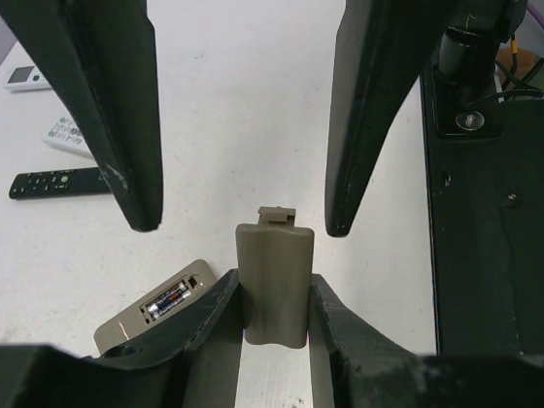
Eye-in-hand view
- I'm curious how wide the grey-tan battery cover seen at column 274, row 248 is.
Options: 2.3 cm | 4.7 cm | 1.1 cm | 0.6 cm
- 2.3 cm
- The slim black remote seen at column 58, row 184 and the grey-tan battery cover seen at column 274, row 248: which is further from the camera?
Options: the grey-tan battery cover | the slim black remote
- the slim black remote
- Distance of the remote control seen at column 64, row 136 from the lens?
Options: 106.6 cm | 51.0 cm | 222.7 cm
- 51.0 cm
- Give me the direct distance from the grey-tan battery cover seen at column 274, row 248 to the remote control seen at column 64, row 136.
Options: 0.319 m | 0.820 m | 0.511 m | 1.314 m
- 0.511 m
